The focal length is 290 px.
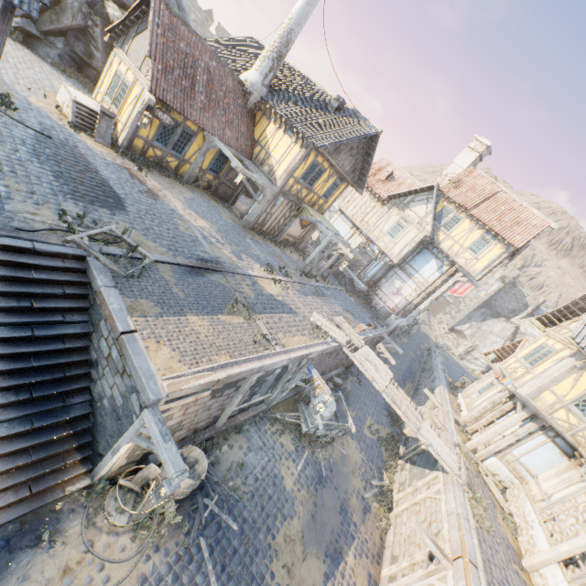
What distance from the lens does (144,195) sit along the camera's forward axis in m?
11.6

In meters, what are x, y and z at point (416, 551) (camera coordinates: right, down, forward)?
(4.27, 8.96, 10.15)

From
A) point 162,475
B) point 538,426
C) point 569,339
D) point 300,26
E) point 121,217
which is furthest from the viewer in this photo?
point 300,26

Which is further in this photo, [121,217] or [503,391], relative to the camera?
[503,391]

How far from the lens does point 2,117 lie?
8992mm

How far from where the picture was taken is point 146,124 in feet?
38.0

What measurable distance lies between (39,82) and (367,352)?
19.3 m

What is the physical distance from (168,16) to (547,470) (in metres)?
26.1

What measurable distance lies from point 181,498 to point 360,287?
1943 centimetres

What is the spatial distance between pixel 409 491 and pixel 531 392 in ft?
23.2

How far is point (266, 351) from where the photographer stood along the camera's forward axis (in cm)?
947

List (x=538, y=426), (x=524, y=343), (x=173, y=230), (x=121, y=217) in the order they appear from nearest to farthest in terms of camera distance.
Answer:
1. (x=121, y=217)
2. (x=173, y=230)
3. (x=538, y=426)
4. (x=524, y=343)

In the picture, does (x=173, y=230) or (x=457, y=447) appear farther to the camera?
(x=457, y=447)

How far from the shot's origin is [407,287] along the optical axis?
924 inches

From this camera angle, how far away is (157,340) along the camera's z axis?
6828mm

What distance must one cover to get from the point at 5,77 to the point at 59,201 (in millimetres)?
7685

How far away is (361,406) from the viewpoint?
18203mm

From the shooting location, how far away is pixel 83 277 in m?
7.12

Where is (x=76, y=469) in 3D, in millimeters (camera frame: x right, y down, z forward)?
(-4824, 3927, 6527)

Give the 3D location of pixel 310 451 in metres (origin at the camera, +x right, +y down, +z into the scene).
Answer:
(0.76, 6.72, 12.40)

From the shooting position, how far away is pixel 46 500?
6.00 metres

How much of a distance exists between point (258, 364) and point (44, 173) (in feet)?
27.1

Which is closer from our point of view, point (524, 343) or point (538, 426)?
point (538, 426)
